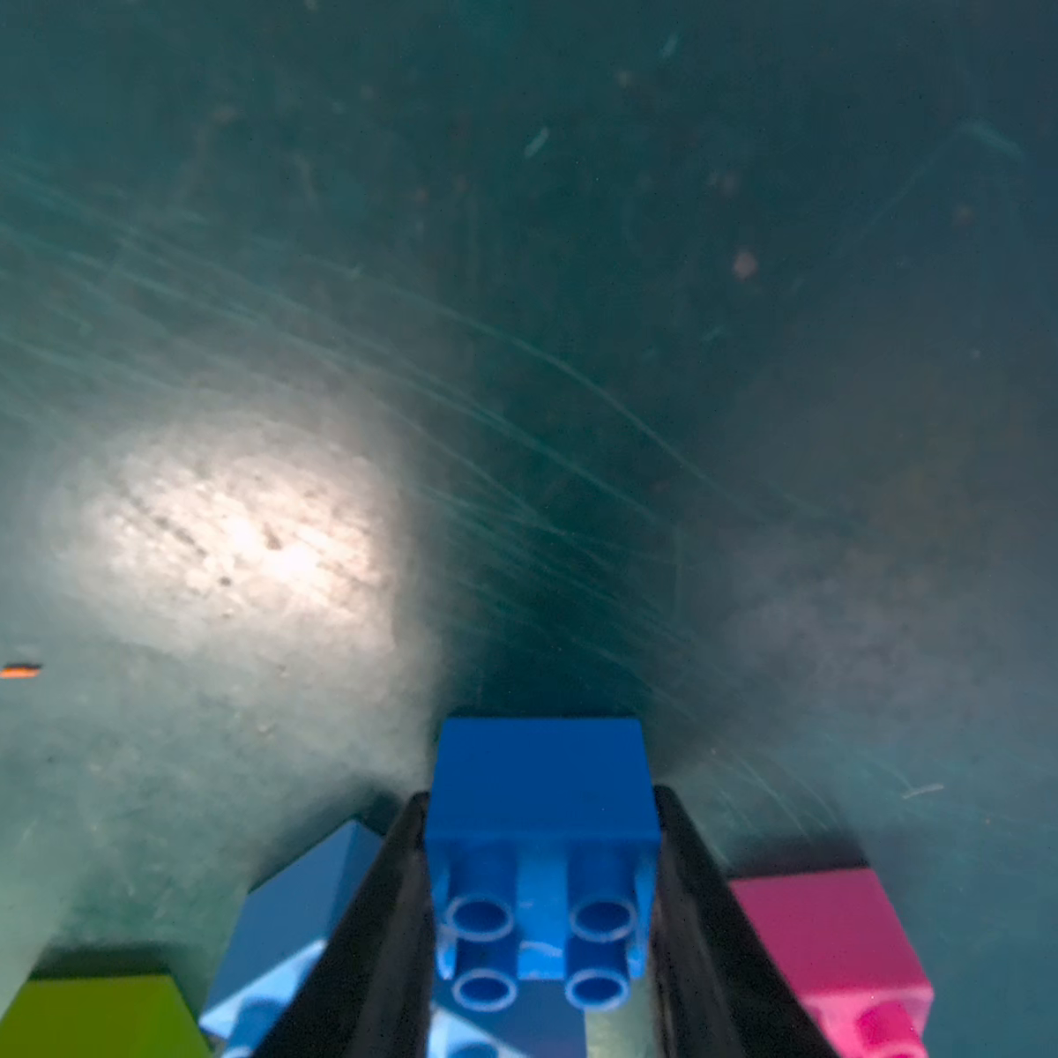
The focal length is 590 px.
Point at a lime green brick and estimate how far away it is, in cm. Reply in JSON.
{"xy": [108, 1016], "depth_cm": 11.7}
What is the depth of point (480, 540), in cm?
8.1
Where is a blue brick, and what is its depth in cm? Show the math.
Location: (543, 813)
Edges: (429, 865), (655, 865)
Apparent size = 655 - 429 = 226 px
Actual size ≈ 3.0 cm
Distance from the camera = focal length * actual size / apparent size = 590 * 3.0 / 226 = 7.8 cm
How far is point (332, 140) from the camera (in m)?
0.06
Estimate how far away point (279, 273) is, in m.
0.07
